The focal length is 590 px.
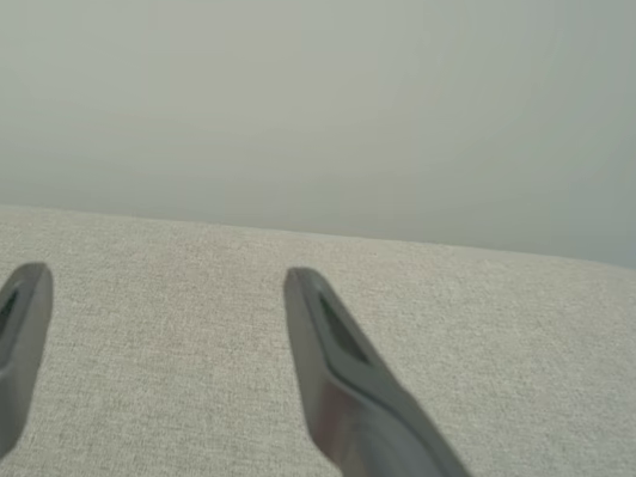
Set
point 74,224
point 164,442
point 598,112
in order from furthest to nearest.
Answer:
point 598,112 → point 74,224 → point 164,442

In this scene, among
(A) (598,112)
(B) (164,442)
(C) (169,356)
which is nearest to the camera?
(B) (164,442)

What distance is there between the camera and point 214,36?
1.990 ft

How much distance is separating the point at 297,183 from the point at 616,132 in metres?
0.315

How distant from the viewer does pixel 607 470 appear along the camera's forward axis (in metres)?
0.314

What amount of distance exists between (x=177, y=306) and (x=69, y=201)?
1.365 ft

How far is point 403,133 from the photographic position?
670 millimetres

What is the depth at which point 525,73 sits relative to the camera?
64.6cm

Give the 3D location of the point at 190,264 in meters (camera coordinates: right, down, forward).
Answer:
(-0.088, 0.019, 0.408)

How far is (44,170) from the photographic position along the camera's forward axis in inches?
26.48

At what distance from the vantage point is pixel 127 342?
316 millimetres

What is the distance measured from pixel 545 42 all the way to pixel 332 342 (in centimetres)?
61.4

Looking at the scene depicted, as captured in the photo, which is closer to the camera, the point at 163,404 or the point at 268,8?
the point at 163,404

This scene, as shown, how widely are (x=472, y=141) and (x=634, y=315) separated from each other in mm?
270

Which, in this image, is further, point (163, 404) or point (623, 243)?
point (623, 243)

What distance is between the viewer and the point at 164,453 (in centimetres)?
25.8

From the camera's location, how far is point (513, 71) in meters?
0.643

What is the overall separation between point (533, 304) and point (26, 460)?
34.0cm

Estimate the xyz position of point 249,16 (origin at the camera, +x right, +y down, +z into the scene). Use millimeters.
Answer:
(-68, -227, 599)

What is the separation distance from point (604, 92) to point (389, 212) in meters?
0.230

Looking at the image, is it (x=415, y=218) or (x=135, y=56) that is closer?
(x=135, y=56)

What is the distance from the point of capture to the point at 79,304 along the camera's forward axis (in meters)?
0.337

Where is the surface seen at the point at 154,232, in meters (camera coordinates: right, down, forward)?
(-0.126, -0.005, 0.452)
